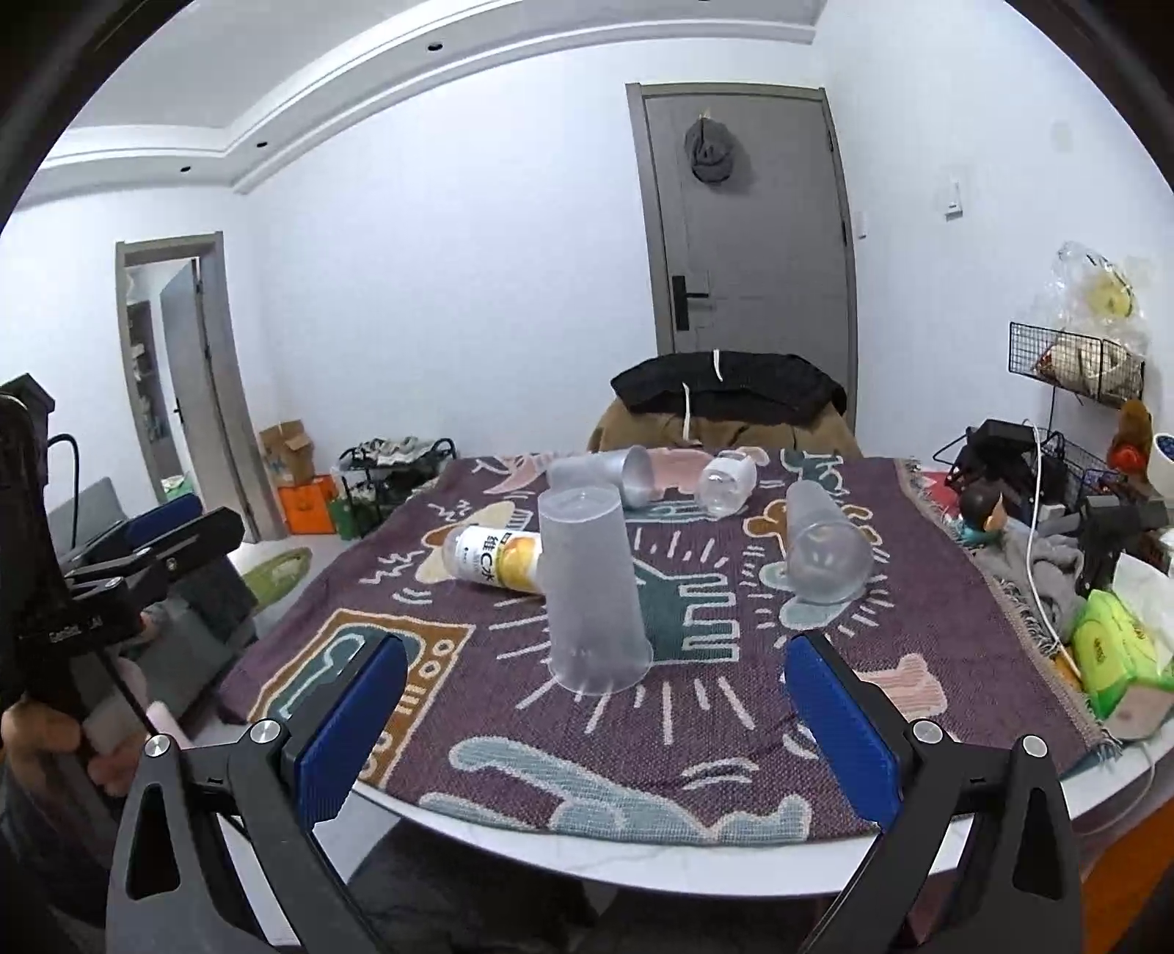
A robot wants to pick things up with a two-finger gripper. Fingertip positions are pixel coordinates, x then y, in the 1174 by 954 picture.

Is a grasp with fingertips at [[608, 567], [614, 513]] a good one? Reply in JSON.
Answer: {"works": true}

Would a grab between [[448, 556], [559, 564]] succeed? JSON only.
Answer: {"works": false, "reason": "finger_hits_object"}

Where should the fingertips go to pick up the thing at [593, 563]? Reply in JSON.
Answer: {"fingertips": [[519, 549], [643, 550]]}

